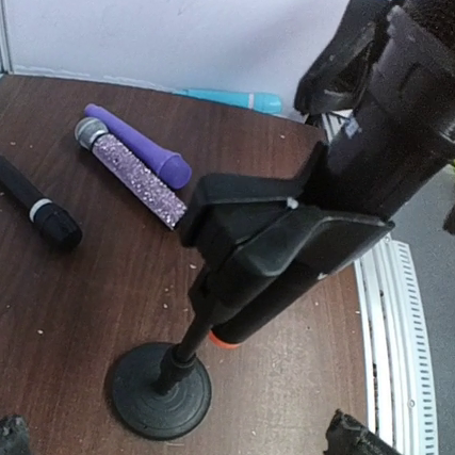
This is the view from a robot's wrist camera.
### If a scanner swept across the photo starting from its left edge, which would it reach first, the black microphone at (435, 97) or the purple microphone at (167, 163)?
The purple microphone.

### Suppose a depth sensor read the purple microphone at (167, 163) as exactly as far away as the black microphone at (435, 97), and the reading for the black microphone at (435, 97) was accurate. Was the reading for the purple microphone at (167, 163) too high or too low?
Too low.

### With view-space z negative in front of the camera, would the purple microphone at (167, 163) or the black microphone at (435, 97) have a z of smaller magnitude? Answer the black microphone at (435, 97) or the purple microphone at (167, 163).
The black microphone.

### To carry something from the purple microphone at (167, 163) over to the black microphone at (435, 97), which direction in the camera image does the arm travel, right or left?
Right.

